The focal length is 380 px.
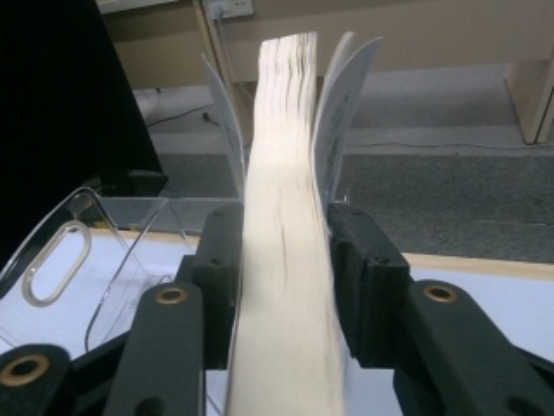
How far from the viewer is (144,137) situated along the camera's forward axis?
4.635ft

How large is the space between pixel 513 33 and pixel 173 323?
153.1 centimetres

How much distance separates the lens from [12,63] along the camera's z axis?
3.811 feet

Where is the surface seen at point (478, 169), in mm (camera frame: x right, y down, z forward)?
(745, -145, 1447)

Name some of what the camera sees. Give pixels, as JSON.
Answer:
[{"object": "upright book", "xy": [283, 174]}]

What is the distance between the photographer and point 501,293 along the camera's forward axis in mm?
347

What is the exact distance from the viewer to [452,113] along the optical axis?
1737mm

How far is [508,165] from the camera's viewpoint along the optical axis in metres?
1.43

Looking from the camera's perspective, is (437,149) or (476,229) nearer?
(476,229)

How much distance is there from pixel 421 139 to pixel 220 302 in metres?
1.71

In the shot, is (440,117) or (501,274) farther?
(440,117)

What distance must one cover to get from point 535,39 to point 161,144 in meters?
1.63

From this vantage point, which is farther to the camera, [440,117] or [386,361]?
[440,117]

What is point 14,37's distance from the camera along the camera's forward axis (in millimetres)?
1163

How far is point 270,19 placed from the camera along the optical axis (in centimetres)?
137.2

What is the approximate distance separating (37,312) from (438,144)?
159.4 cm

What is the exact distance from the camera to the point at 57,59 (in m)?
1.20

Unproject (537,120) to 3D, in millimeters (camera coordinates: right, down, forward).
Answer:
(942, -318, 1428)
